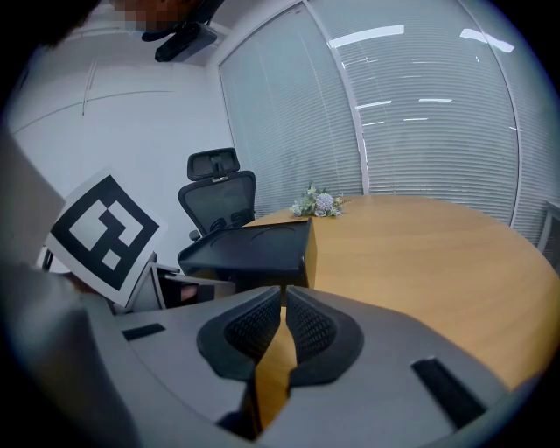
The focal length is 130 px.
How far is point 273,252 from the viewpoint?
0.570 feet

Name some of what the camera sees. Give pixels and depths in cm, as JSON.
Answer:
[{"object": "box", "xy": [249, 249], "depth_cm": 19.4}]

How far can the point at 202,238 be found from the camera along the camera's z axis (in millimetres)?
252

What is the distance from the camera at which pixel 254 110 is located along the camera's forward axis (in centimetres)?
85.8

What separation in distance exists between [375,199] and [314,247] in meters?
0.510

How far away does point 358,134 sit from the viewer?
57.6cm

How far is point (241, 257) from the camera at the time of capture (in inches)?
7.01

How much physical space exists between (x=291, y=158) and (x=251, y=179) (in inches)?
12.39

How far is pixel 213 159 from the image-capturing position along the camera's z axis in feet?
2.012

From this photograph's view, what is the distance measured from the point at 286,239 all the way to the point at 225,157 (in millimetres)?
698

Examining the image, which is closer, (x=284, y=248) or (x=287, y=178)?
(x=284, y=248)

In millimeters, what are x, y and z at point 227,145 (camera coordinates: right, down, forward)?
(-545, -751, 1129)

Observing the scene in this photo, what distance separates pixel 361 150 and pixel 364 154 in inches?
0.93

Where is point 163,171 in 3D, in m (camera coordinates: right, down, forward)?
(-0.989, -0.420, 0.833)

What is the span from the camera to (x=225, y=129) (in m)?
1.104

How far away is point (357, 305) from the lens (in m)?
0.066

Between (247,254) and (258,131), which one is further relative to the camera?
(258,131)

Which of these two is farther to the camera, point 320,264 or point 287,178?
point 287,178
